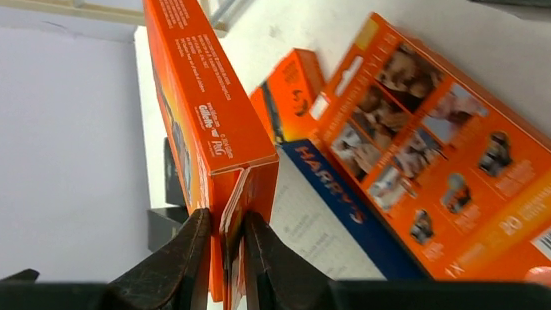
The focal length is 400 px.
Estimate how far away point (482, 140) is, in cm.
21.2
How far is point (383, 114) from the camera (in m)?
0.263
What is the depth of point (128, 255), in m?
0.821
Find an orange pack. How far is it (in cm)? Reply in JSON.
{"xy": [452, 167], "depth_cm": 22.6}
